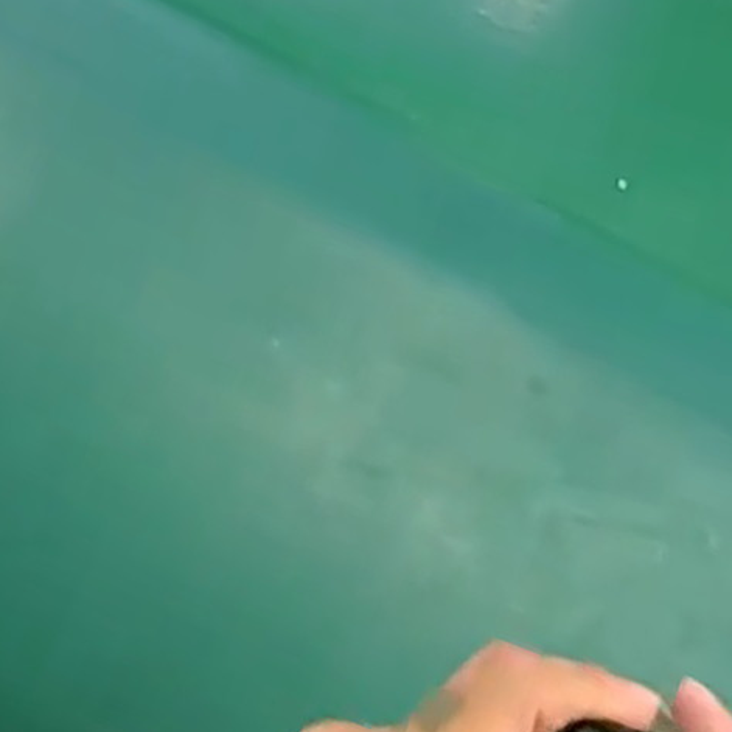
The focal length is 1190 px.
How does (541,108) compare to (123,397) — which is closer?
(123,397)

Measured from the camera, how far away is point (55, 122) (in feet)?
1.672

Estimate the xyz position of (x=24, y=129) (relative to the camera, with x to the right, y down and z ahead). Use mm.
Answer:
(-149, -103, 506)

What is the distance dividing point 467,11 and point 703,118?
124 mm

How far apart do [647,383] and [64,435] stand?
0.228 metres

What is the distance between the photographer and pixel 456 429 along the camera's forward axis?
45.9cm

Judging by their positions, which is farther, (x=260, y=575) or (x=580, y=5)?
(x=580, y=5)

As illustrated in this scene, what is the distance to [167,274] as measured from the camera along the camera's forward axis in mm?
486

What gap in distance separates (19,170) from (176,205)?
0.069 meters

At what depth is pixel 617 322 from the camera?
19.41 inches

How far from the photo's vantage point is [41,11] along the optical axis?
537mm

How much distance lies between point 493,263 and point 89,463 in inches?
7.45

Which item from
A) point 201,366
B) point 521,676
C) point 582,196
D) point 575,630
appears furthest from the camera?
point 582,196

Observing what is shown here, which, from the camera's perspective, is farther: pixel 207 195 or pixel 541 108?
pixel 541 108

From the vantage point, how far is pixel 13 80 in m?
0.516

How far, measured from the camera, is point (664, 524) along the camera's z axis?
0.448m

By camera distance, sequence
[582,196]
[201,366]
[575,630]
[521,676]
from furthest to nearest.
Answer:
1. [582,196]
2. [201,366]
3. [575,630]
4. [521,676]

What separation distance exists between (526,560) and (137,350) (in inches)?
6.74

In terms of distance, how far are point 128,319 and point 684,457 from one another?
0.223 meters

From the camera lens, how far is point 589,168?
54.9 centimetres

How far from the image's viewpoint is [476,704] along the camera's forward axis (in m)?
0.253

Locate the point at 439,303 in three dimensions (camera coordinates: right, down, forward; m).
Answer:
(0.029, -0.026, 0.489)

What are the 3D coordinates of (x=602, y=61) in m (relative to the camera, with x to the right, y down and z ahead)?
(0.112, -0.145, 0.574)
